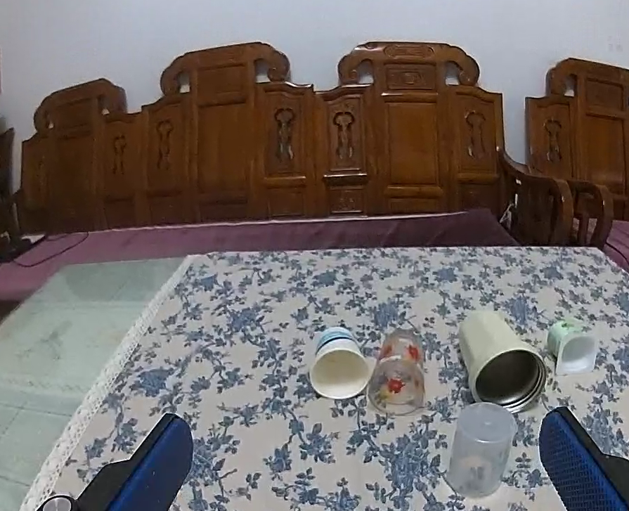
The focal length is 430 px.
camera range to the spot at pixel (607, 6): 127.8 cm.
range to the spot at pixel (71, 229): 172.0 cm.
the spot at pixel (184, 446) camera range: 10.7 cm.
